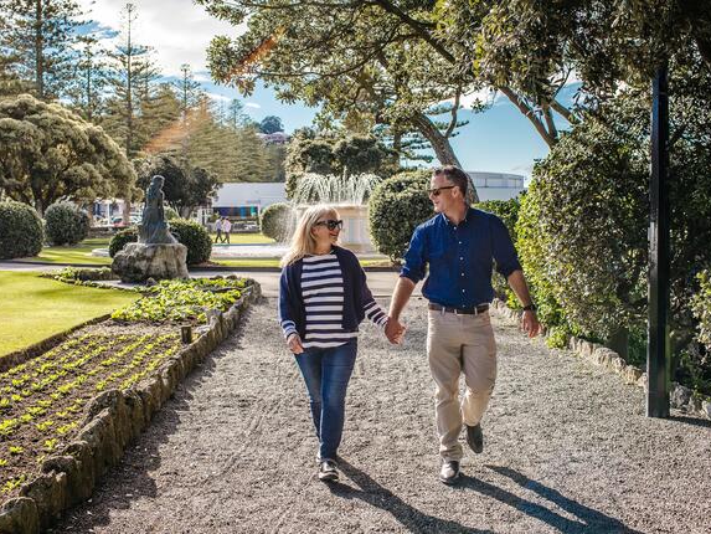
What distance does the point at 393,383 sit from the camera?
735cm

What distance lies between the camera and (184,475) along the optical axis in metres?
4.69

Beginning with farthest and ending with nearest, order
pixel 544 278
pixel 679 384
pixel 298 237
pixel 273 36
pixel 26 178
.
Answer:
pixel 26 178, pixel 273 36, pixel 544 278, pixel 679 384, pixel 298 237

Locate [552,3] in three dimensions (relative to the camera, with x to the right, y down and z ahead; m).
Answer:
(1.32, -1.77, 5.43)

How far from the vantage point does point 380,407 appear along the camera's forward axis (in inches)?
251

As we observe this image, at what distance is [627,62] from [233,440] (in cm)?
379

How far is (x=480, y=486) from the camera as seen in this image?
4448 millimetres

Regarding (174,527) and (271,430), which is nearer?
(174,527)

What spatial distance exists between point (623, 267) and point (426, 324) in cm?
439

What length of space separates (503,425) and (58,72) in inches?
2118

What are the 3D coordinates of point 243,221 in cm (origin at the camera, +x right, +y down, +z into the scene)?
(-862, -349, 6210)

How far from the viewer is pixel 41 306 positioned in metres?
12.9

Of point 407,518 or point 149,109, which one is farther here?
point 149,109

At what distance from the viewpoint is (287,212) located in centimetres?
4180

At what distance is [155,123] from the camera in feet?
210

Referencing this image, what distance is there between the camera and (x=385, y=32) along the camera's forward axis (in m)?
15.2

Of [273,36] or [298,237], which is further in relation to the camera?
[273,36]

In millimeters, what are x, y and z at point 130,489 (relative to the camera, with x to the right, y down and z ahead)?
(-1231, 1221, 4404)

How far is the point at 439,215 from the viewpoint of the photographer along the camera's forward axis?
468 centimetres

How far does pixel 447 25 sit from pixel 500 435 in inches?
157

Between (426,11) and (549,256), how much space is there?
6.44 metres

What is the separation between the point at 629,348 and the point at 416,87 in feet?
29.4

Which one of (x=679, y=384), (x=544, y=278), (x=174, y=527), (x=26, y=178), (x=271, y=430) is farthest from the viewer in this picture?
(x=26, y=178)
